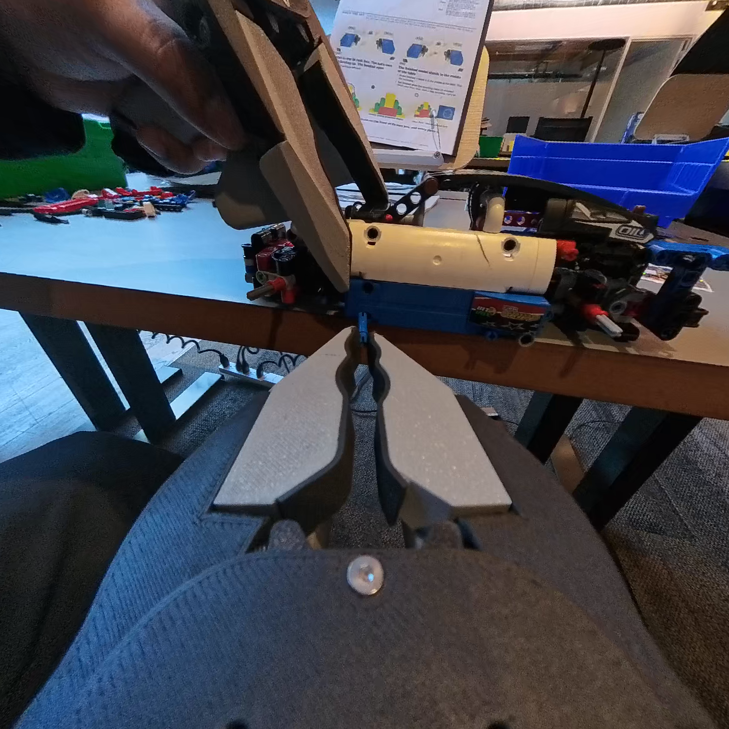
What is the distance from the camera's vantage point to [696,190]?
34.1cm

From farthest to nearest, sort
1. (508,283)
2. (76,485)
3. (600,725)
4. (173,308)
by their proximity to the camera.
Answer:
(76,485), (173,308), (508,283), (600,725)

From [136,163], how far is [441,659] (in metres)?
0.241

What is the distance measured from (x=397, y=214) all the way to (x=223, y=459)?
133 millimetres

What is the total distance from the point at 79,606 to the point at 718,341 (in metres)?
0.437

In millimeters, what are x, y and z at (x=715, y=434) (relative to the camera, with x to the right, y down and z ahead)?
(1179, 234, 1026)

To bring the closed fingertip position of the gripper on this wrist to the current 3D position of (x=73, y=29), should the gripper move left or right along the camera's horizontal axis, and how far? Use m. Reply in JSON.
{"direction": "left", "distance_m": 0.106}

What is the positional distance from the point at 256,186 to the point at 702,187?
1.547ft

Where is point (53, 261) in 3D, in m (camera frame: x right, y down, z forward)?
(-0.241, -0.080, 0.237)

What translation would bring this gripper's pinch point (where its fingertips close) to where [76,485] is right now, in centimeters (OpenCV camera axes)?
(-24.1, 11.5, 10.4)

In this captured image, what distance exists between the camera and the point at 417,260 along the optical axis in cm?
14.5

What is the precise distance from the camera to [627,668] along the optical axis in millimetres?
41

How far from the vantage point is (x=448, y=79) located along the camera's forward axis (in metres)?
0.582

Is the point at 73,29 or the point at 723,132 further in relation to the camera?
the point at 723,132

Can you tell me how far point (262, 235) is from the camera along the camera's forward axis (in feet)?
0.603

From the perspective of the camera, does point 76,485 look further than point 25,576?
Yes

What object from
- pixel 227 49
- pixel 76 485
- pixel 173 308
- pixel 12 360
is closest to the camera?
pixel 227 49

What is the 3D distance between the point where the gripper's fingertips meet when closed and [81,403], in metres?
1.148

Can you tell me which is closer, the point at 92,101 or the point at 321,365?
the point at 321,365

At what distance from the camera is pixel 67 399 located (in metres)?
1.067

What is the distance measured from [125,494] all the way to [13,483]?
7.4 cm

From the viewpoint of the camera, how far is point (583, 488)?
29.17 inches

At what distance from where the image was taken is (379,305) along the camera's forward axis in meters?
0.160

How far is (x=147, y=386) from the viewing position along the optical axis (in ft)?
2.873

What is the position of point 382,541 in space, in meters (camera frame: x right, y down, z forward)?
(0.042, 0.420, 0.726)

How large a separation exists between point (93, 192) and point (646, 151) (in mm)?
964

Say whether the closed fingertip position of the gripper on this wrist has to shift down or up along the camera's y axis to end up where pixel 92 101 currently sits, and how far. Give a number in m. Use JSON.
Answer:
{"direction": "up", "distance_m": 0.115}
